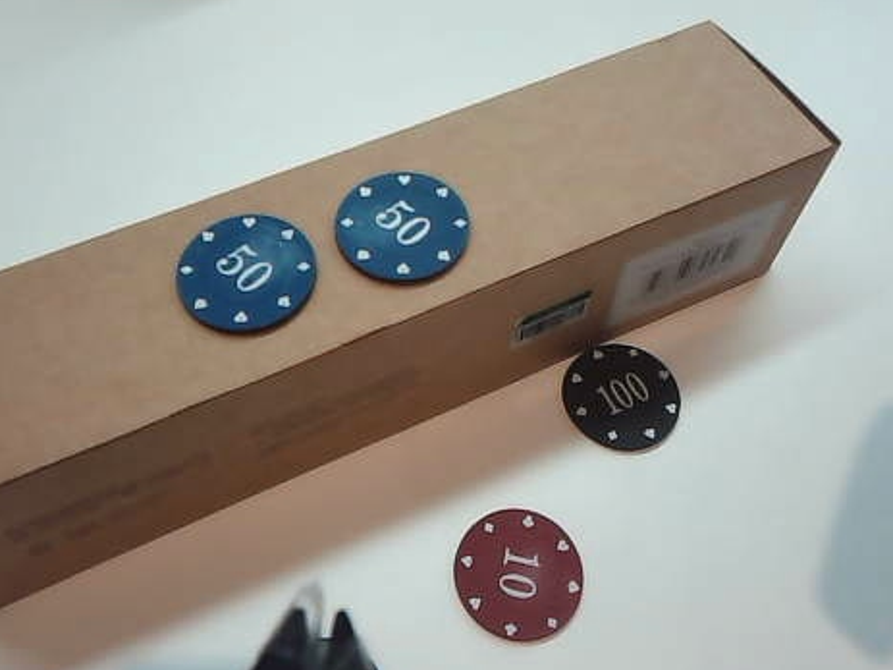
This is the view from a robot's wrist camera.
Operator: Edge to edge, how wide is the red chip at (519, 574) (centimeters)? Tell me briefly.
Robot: 3.9 centimetres wide.
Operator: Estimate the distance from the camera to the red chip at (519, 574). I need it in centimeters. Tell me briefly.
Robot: Roughly 26.3 centimetres.
